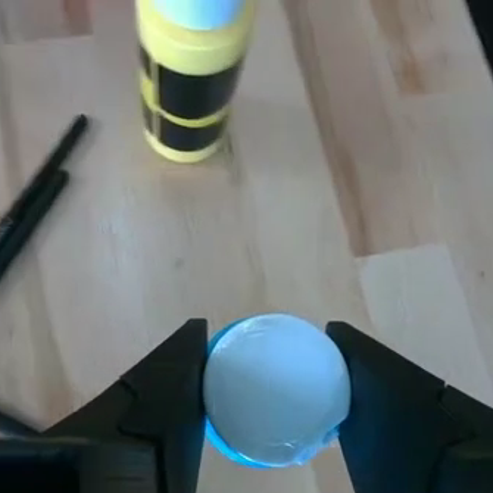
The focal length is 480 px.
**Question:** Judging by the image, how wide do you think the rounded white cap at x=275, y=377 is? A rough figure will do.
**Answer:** Around 3 cm.

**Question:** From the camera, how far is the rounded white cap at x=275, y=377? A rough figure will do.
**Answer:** Around 9 cm.

